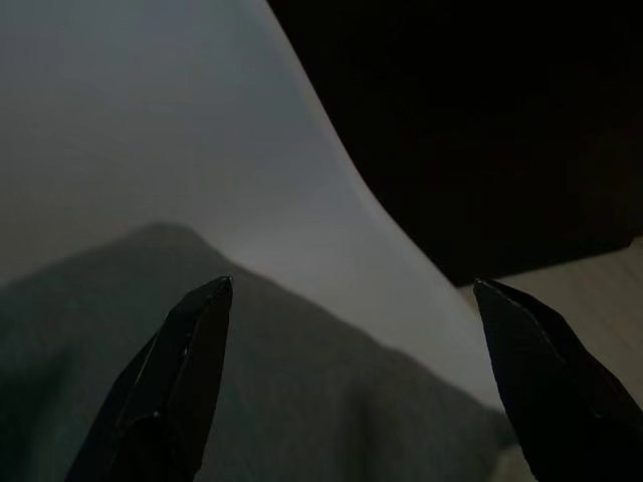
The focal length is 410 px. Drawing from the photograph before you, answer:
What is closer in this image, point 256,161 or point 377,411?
point 377,411

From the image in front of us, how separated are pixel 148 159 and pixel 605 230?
0.898 metres

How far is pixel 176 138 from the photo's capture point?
39.4cm

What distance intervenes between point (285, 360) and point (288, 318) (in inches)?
1.81

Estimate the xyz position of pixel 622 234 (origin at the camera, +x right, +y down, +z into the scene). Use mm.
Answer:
(652, -4, 880)

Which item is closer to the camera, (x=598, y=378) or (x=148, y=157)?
(x=598, y=378)

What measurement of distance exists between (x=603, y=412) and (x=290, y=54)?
39.2 cm

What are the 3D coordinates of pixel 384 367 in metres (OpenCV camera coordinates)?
(0.042, 0.087, 0.272)

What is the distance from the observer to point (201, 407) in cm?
8.0

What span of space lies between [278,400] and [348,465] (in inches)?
2.01

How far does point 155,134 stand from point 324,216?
184 millimetres

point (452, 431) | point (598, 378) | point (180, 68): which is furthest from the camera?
point (180, 68)

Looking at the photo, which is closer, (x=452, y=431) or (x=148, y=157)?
(x=452, y=431)

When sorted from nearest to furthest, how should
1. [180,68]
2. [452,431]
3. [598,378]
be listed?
[598,378] < [452,431] < [180,68]

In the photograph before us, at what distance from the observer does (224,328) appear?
98 millimetres

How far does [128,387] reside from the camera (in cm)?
6.9

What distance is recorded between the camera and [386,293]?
36.6 centimetres

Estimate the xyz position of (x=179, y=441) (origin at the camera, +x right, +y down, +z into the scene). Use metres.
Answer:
(-0.024, 0.035, 0.069)

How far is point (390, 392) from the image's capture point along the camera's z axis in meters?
0.253

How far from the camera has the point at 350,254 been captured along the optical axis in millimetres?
408

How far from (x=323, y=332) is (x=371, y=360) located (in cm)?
4.1

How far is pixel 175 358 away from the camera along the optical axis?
7.2 cm

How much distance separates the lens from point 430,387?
26.0 cm
